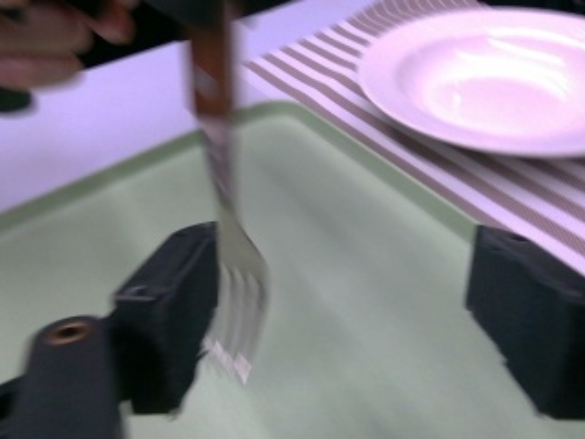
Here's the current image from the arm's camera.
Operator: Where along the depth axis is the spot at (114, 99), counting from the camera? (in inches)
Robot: 15.4 in.
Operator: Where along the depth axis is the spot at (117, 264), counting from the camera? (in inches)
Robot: 9.4 in.
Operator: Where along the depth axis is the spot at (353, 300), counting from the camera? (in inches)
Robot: 7.8 in.
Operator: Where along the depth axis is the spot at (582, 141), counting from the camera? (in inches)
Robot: 8.6 in.
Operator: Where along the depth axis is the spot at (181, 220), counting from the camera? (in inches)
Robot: 10.1 in.
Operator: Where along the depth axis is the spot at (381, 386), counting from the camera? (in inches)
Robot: 6.6 in.
